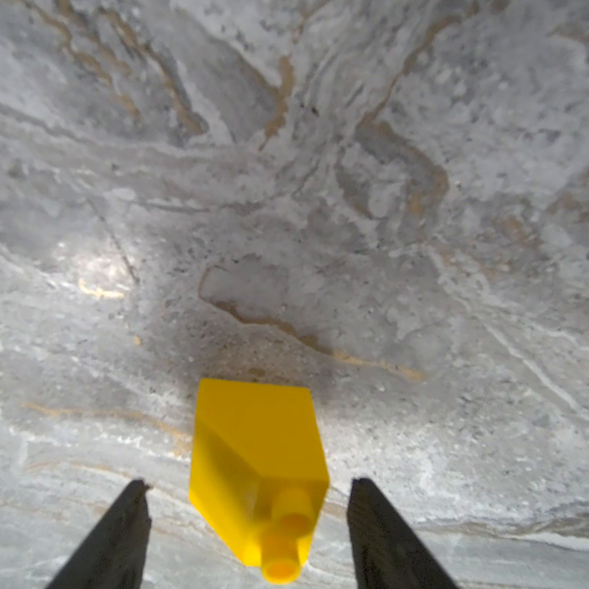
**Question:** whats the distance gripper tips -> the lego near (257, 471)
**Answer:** ~2 cm.

